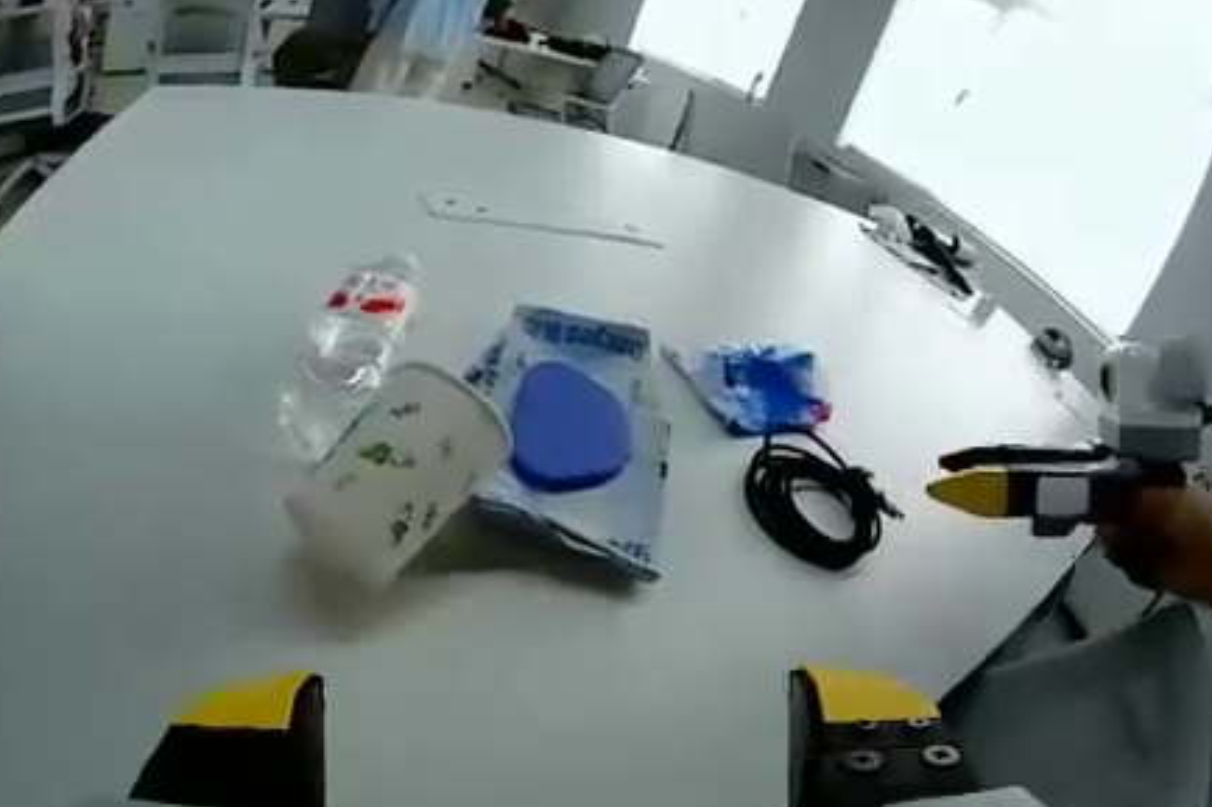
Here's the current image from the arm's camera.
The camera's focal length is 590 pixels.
Please, the length of the paper cup?
=> 3.7 inches
Can you estimate how wide the paper cup actually is?
=> 2.1 inches
